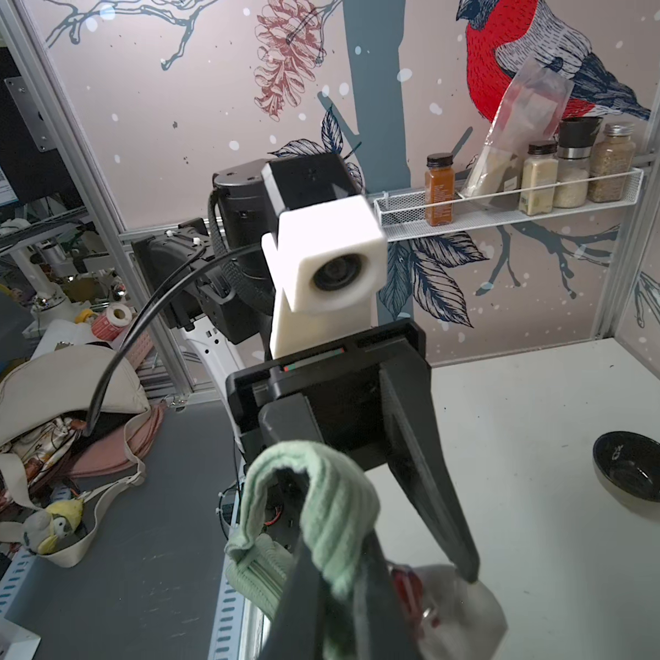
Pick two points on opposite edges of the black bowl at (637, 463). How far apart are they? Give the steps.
Physical span ≈ 8.6 cm
Opposite edges: (627, 492), (653, 440)
Apparent span = √((653 - 627)² + (492 - 440)²) = 58 px
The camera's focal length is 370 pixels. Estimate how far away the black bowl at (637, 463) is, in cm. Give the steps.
Distance = focal length · physical span / apparent span = 370 · 8.6 / 58 = 54.9 cm
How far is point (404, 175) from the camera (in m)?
0.71
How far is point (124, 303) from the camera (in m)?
1.03
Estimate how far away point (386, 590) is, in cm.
6.9
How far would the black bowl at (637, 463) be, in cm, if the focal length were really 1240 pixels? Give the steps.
Distance = focal length · physical span / apparent span = 1240 · 8.6 / 58 = 183.9 cm
